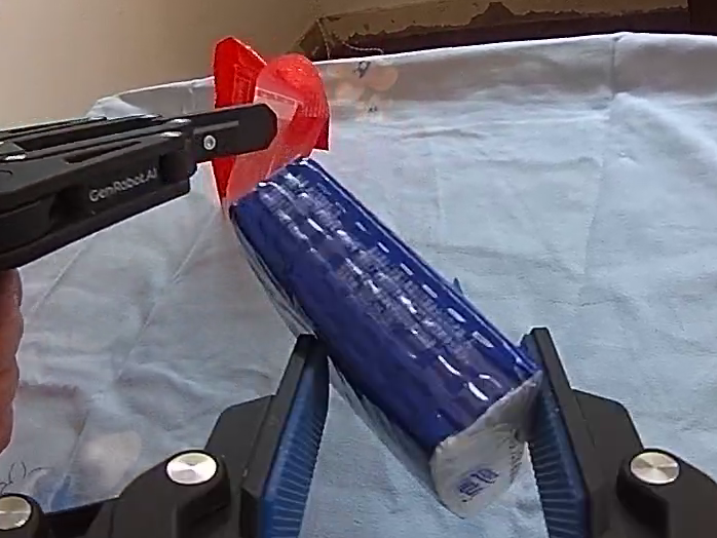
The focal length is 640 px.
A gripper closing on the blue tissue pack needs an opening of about 1.1 inches.
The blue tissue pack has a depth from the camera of 4.0 inches.
